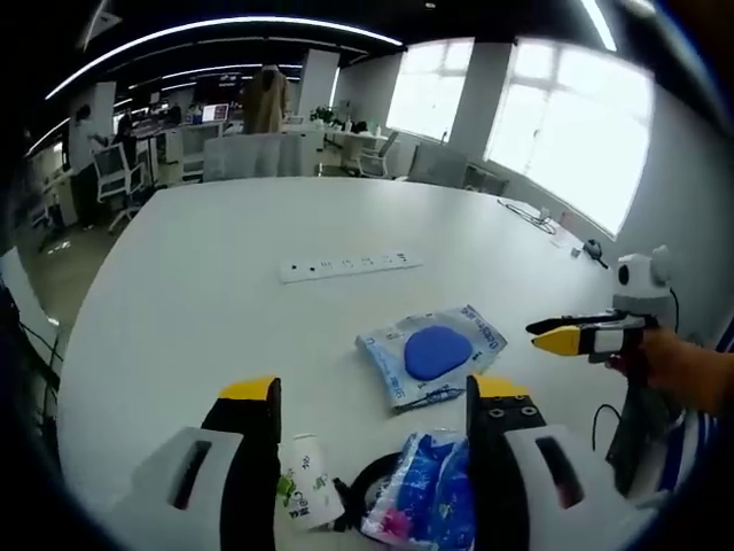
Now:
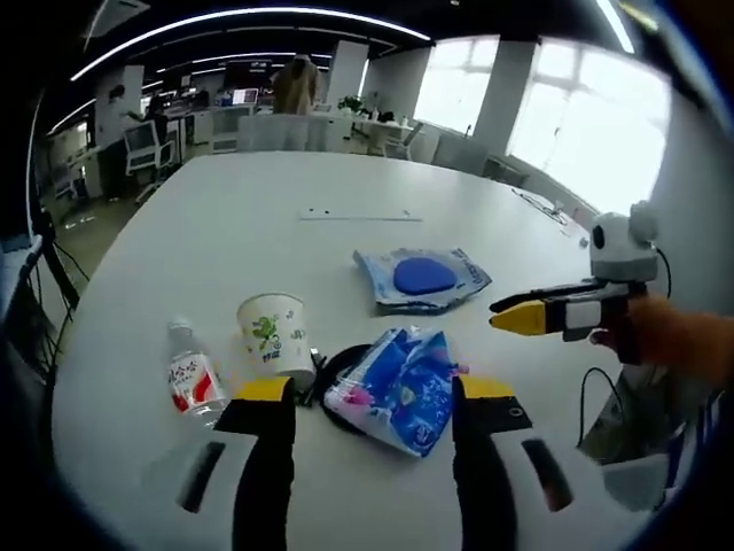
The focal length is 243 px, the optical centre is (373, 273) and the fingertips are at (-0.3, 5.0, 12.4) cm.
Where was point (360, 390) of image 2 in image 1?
[397, 512]
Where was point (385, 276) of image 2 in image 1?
[396, 361]
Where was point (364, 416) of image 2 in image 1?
[405, 543]
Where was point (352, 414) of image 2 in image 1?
[391, 541]
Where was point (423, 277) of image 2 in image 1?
[436, 353]
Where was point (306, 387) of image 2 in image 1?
[337, 516]
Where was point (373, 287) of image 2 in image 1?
[385, 383]
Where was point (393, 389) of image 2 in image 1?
[433, 514]
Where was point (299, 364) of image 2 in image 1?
[330, 515]
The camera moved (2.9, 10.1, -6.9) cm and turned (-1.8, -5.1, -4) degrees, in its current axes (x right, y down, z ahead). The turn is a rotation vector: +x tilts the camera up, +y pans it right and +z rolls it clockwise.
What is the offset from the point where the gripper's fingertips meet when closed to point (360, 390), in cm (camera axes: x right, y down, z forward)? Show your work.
Same point in image 1: (397, 512)
Lens distortion: too large to triangulate
Depth ≈ 20.3 cm
Right of the camera ≈ -1.2 cm
Down from the camera ≈ 10.7 cm
From the fingertips = (right, down, depth) - fingertips = (-1.2, 10.7, 20.3) - (-0.3, 5.0, 12.4) = (-0.9, 5.7, 7.9) cm
Between the fingers? no
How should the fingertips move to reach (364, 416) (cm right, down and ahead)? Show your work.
Same point in image 1: (405, 543)
Lens distortion: too large to triangulate
Depth ≈ 16.9 cm
Right of the camera ≈ -0.7 cm
Down from the camera ≈ 11.3 cm
From the fingertips = (right, down, depth) - fingertips = (-0.7, 11.3, 16.9) - (-0.3, 5.0, 12.4) = (-0.4, 6.3, 4.5) cm
Between the fingers? no
